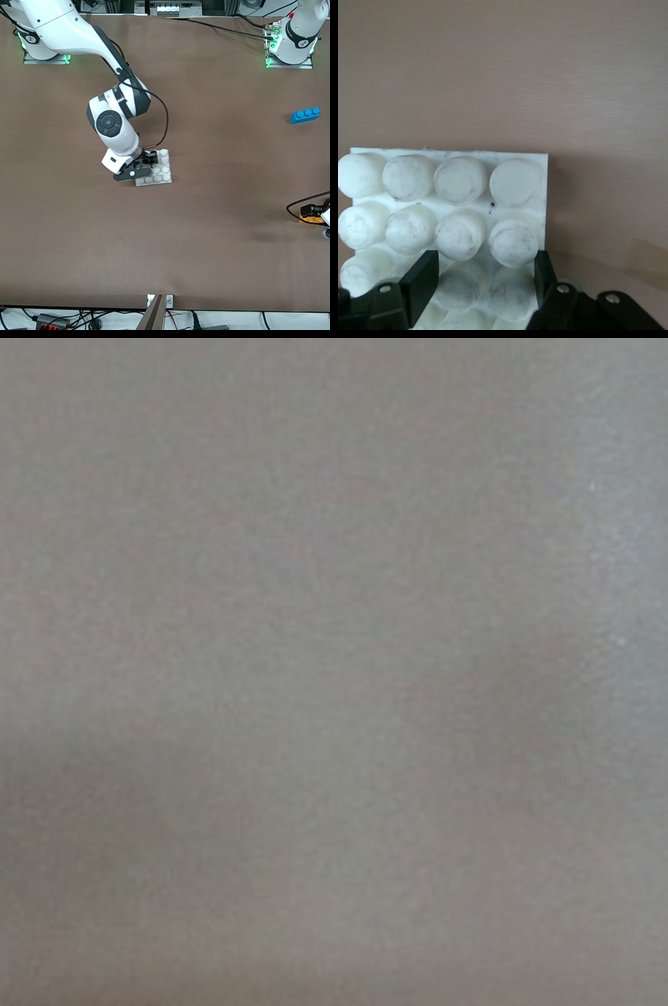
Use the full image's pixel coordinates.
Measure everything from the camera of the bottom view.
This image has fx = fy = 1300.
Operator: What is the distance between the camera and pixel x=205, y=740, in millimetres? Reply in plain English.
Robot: 206 mm.
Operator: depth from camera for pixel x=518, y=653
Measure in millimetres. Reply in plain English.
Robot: Looks like 211 mm.
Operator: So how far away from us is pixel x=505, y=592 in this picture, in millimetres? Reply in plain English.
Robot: Estimated at 211 mm.
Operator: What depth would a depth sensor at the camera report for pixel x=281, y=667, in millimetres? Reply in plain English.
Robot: I'd estimate 207 mm.
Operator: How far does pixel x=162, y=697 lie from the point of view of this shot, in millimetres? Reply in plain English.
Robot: The depth is 205 mm.
